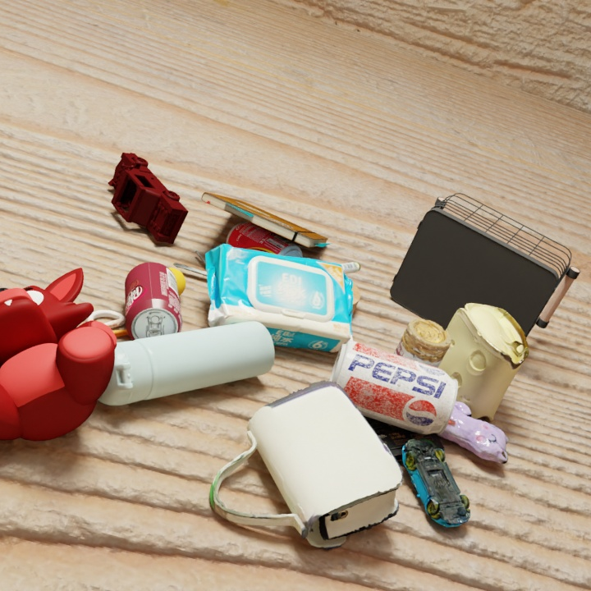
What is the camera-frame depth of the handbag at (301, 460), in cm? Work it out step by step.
Opposite edges: (213, 478), (402, 478)
Actual size across the view ≈ 18.7 cm
Size in pixels = 402 − 213 = 189 px
Focal length ≈ 750 px
Depth = focal length × actual size ÷ size in pixels = 750 × 18.7 ÷ 189 = 74.2 cm
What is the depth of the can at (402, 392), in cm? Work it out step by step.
Opposite edges: (333, 369), (453, 409)
Actual size across the view ≈ 14.5 cm
Size in pixels = √((453 − 333)² + (409 − 369)²) = 126 px
Depth = focal length × actual size ÷ size in pixels = 750 × 14.5 ÷ 126 = 86.3 cm
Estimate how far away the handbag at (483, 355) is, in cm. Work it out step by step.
Opposite edges: (505, 310), (458, 400)
Actual size across the view ≈ 13.1 cm
Size in pixels = √((505 − 458)² + (400 − 310)²) = 102 px
Depth = focal length × actual size ÷ size in pixels = 750 × 13.1 ÷ 102 = 96.3 cm
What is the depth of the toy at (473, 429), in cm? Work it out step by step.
Opposite edges: (445, 425), (508, 459)
Actual size across the view ≈ 8.6 cm
Size in pixels = √((508 − 445)² + (459 − 425)²) = 72 px
Depth = focal length × actual size ÷ size in pixels = 750 × 8.6 ÷ 72 = 89.6 cm
